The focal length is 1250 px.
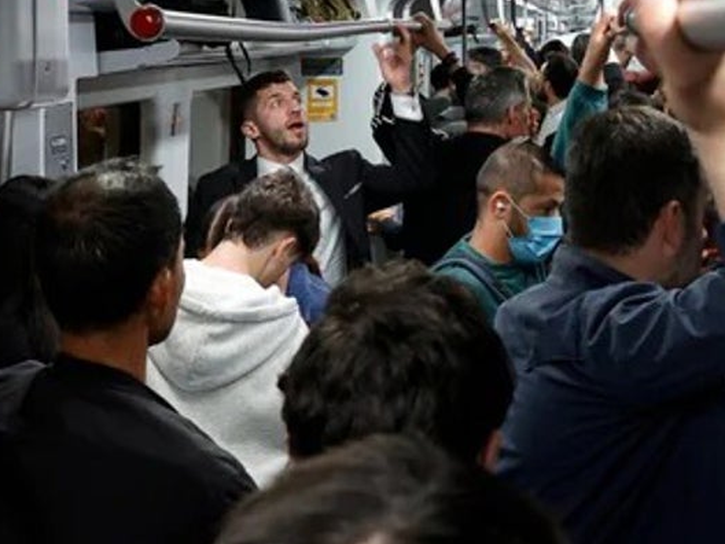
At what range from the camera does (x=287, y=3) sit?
237 inches

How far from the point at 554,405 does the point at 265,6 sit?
425 cm

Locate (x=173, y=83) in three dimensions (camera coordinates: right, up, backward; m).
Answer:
(-0.86, 0.87, -5.86)

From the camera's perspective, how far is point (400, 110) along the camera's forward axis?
5.59 meters

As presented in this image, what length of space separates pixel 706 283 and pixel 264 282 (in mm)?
1742

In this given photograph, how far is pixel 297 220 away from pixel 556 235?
68 cm

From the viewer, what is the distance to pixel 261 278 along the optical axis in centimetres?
332

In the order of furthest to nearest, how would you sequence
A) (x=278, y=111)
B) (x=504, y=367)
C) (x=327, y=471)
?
(x=278, y=111)
(x=504, y=367)
(x=327, y=471)

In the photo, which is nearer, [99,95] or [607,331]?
[607,331]

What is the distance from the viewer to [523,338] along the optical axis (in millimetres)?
2045

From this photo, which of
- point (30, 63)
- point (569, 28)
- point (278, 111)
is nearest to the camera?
point (30, 63)

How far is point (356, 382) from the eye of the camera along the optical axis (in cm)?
158

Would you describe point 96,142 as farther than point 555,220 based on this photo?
Yes

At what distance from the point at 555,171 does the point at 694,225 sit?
1335mm

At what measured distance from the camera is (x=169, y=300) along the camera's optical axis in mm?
2121

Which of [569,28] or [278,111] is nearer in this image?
[278,111]

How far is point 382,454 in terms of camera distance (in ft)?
2.87

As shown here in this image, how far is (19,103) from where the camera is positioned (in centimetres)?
202

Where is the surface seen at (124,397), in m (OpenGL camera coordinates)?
(-0.34, -0.18, -1.91)

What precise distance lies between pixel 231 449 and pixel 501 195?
0.94 metres

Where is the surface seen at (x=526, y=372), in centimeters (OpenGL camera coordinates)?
(26, -16, -201)

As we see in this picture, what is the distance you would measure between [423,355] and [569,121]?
2100mm

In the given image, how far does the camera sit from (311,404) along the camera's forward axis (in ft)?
5.25
